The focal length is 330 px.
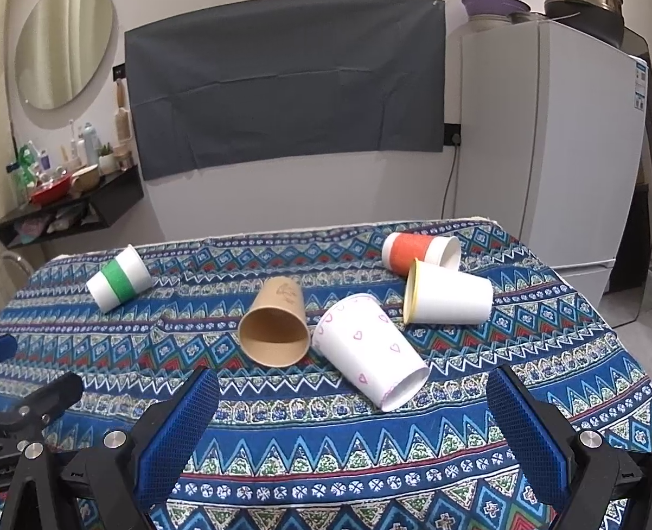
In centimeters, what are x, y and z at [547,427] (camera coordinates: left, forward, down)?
(-5.8, 6.6, 4.3)

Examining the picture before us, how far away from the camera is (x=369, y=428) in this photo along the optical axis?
0.839 ft

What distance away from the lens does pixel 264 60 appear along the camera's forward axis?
977 millimetres

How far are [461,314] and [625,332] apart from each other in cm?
171.9

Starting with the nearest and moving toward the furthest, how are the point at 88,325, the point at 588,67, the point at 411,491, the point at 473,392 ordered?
the point at 411,491 → the point at 473,392 → the point at 88,325 → the point at 588,67

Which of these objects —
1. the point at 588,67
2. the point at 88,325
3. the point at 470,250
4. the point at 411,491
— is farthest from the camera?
the point at 588,67

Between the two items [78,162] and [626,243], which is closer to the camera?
[78,162]

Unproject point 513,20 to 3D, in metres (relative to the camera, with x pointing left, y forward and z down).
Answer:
(-0.539, 0.672, -0.740)

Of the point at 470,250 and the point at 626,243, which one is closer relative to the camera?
the point at 470,250

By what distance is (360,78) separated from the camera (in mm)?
1033

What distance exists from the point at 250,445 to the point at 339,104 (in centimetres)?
110.0

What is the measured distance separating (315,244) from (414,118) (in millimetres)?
826

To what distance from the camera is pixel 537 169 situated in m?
0.719

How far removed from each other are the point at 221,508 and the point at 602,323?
473 mm

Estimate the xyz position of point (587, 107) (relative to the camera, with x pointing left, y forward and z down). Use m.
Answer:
(-0.683, 0.607, -0.430)

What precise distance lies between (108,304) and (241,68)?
0.936 metres

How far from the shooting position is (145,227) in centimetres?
124.9

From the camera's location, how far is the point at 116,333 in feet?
1.228

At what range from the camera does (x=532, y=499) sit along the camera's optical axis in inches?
6.67

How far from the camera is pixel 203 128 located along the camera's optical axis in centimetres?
107.8

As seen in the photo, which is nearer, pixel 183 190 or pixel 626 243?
pixel 183 190

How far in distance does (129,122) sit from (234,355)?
115.8 cm

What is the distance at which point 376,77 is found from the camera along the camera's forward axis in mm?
1035
